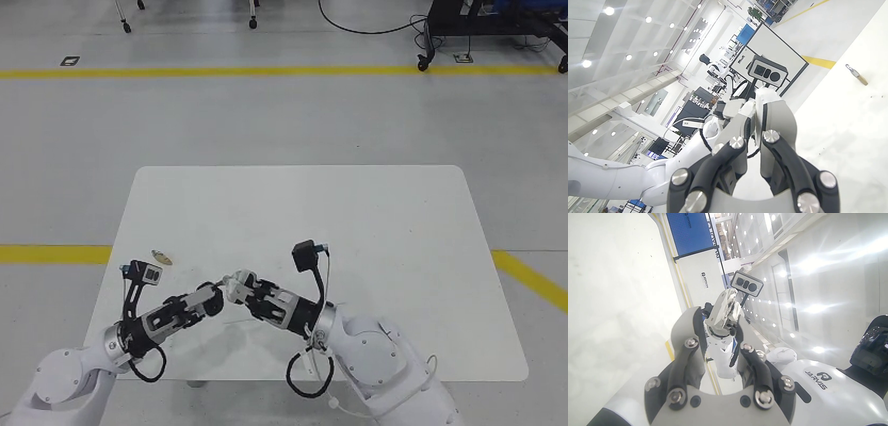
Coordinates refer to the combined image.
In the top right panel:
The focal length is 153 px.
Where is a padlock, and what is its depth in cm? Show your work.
Position in the image: (856, 76)
Edges: (846, 64), (866, 84)
Apparent size = sqrt((866 - 846)^2 + (84 - 64)^2) = 28 px
Real size: about 6.9 cm
Depth = focal length * real size / apparent size = 153 * 6.9 / 28 = 37.7 cm
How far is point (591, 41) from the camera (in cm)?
291.9
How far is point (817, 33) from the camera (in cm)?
244.1
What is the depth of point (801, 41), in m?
2.801
